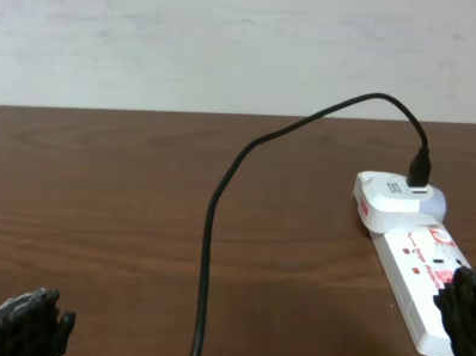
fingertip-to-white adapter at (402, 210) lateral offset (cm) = 13.8 to the right
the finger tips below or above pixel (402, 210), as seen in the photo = below
